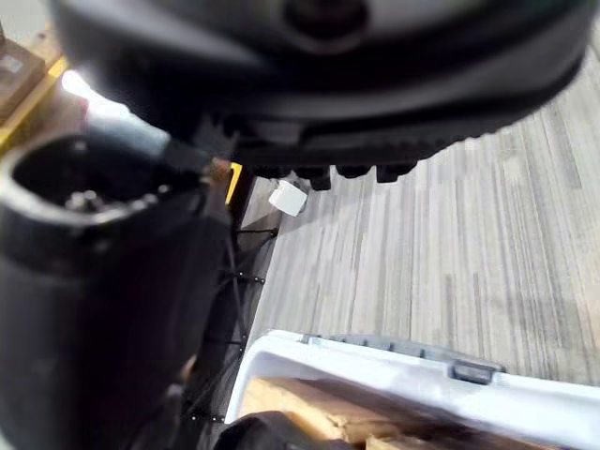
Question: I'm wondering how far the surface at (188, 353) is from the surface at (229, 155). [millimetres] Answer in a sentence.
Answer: They're about 53 millimeters apart.

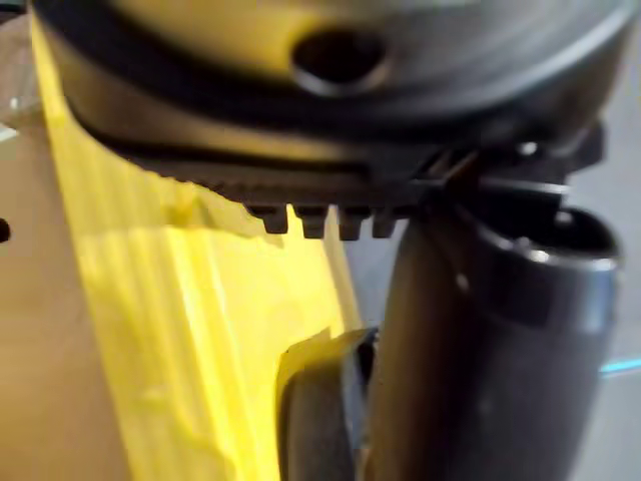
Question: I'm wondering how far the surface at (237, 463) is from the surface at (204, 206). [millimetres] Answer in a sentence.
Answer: They're about 108 millimeters apart.

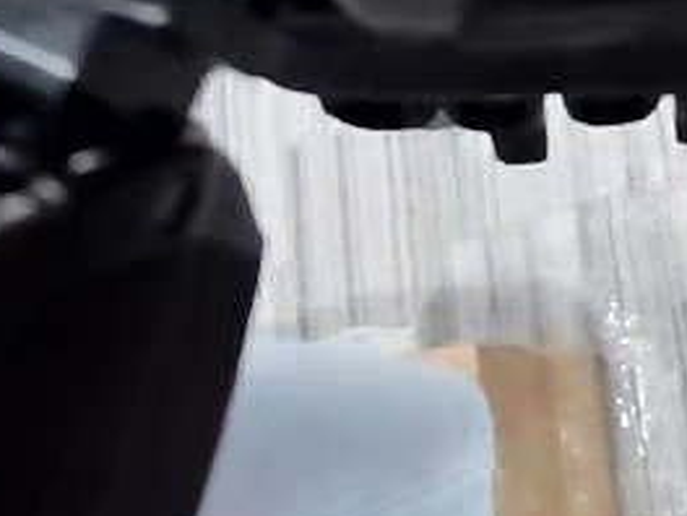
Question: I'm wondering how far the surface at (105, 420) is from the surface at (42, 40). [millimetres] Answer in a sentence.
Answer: They're about 31 millimeters apart.

